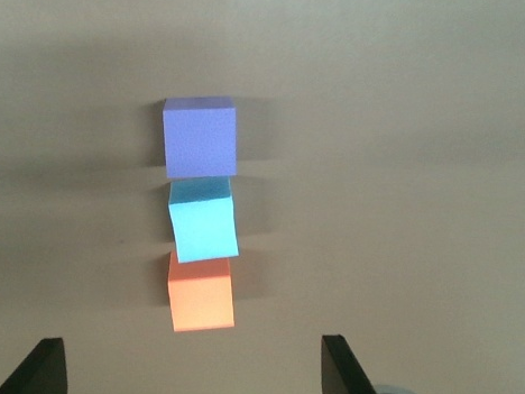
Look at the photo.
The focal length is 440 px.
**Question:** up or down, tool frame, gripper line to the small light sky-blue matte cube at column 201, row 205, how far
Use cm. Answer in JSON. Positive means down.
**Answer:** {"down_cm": -1.4}

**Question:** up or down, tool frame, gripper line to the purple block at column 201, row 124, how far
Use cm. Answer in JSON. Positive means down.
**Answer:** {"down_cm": -8.6}

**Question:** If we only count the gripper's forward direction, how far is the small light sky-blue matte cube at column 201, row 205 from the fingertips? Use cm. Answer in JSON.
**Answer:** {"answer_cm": 23.2}

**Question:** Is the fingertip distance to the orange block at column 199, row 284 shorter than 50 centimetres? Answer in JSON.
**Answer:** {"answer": true}

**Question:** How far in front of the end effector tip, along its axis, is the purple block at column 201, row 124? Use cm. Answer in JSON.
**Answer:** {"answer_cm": 20.6}

